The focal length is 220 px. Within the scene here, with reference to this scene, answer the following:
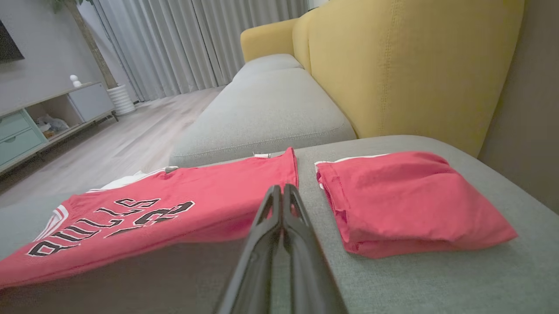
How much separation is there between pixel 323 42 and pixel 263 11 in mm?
2623

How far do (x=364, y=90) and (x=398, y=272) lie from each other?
1.528 ft

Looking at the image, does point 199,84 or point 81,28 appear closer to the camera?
point 81,28

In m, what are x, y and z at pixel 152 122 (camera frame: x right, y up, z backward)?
(-1.349, 0.545, -2.252)

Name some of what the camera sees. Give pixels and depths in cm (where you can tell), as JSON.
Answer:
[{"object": "small white figurine", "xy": [74, 80], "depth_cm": 229.4}, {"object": "folded red garment", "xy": [406, 196], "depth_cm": 21.4}, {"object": "low cabinet", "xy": [48, 113], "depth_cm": 209.1}, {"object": "dark wall-mounted screen", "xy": [8, 44]}, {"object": "ribbed white pot", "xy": [118, 99], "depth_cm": 273.6}]

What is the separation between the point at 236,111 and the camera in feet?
2.374

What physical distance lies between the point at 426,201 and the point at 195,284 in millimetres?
237

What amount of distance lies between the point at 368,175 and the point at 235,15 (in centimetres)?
353.0

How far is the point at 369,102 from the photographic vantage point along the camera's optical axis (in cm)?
52.3

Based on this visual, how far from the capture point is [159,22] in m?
2.951

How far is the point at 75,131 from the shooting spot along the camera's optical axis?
2.117 metres

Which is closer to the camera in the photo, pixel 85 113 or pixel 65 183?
pixel 65 183

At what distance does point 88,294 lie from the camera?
21.1 cm

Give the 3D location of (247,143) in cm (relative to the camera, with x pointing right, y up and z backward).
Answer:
(-8.8, 8.4, -58.0)

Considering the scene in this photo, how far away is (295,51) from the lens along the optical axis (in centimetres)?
207.2

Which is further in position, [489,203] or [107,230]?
[107,230]

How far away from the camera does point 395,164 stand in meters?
0.246

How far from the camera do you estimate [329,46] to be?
82.0 centimetres
